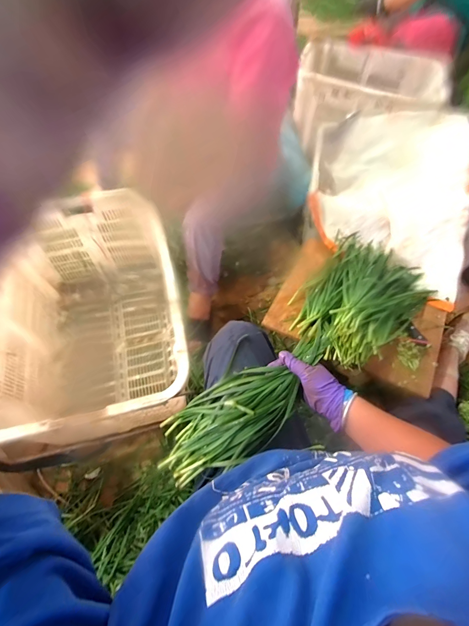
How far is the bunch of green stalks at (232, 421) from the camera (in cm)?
54.4
